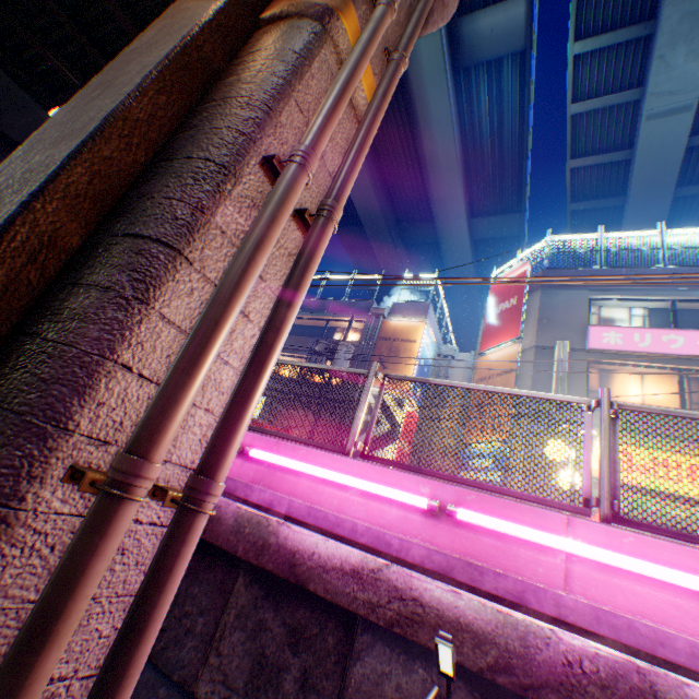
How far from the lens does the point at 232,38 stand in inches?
136

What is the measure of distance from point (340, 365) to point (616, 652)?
14.9 m

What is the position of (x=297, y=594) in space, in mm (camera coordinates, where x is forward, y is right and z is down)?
(2965, -440, 2080)

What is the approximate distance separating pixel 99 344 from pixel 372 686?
9.65ft

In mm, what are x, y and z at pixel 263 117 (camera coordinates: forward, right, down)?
(2889, -709, -1918)

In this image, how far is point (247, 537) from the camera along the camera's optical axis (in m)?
3.21

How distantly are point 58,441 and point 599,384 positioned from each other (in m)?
16.1

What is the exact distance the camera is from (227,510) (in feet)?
11.2

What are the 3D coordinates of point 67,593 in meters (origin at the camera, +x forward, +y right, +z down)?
(1.58, -1.27, 1.10)

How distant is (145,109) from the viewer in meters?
2.79

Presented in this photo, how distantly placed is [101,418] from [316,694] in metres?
2.53

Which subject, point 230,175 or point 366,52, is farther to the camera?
point 366,52

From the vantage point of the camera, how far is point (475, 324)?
136 ft

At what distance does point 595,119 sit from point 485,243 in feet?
41.2

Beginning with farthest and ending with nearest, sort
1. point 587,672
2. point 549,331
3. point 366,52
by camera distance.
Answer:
1. point 549,331
2. point 366,52
3. point 587,672

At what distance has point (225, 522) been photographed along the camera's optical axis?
3.36 meters

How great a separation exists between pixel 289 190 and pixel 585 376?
14.4 metres

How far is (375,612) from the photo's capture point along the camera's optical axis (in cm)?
257

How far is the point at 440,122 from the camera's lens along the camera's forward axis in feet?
74.7

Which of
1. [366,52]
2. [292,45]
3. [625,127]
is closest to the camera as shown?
[292,45]

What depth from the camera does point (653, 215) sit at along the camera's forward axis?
22.7m

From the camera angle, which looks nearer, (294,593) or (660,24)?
(294,593)

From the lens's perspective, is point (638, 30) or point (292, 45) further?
point (638, 30)
